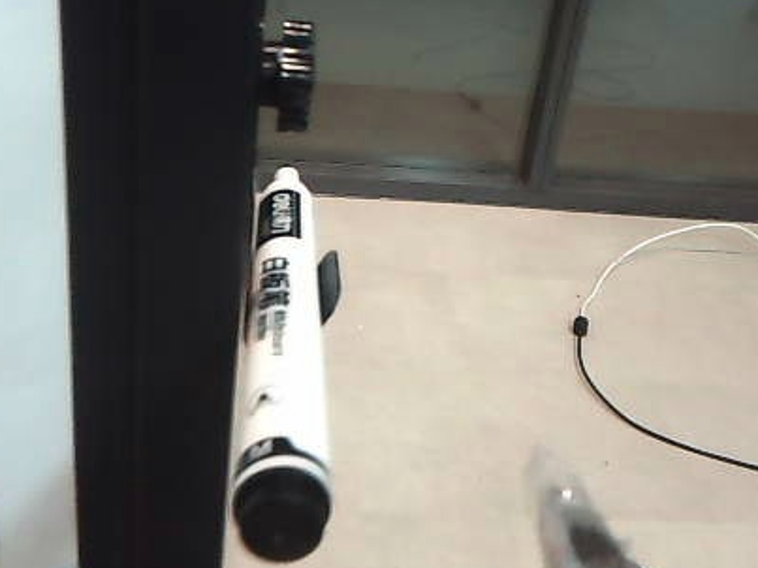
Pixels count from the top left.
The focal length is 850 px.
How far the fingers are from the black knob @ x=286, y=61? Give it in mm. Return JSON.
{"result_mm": 83}

